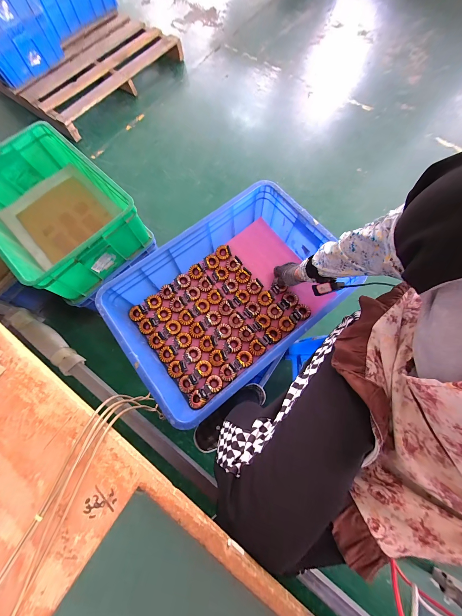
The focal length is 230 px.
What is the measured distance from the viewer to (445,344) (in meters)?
0.213

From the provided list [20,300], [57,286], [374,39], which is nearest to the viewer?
[57,286]

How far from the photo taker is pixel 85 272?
0.764m

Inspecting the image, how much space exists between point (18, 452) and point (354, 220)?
1.363m

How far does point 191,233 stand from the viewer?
0.631 metres

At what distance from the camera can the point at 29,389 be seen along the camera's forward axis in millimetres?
270

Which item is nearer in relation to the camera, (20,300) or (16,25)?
(20,300)

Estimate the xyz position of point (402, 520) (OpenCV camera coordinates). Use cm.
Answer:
(22.8, 28.3, 30.2)

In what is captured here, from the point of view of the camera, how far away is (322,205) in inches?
44.75

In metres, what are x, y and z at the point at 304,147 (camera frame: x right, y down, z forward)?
(0.385, -0.837, 1.182)

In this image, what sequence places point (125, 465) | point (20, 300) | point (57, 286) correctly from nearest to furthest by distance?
1. point (125, 465)
2. point (57, 286)
3. point (20, 300)

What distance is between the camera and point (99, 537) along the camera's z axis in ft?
0.743

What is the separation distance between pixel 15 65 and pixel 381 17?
202.8 centimetres

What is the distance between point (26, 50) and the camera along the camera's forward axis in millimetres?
1225

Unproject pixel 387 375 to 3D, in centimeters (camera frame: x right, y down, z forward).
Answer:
(22.3, 9.5, 32.3)

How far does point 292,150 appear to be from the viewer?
1.204 meters

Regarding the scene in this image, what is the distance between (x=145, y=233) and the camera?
0.872 m

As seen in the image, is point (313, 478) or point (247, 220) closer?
point (313, 478)

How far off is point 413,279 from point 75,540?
17.01 inches

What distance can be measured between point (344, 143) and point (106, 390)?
153.2cm

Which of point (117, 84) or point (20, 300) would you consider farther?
point (117, 84)

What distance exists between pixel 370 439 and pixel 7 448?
0.433m

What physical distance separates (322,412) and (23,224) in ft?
4.028
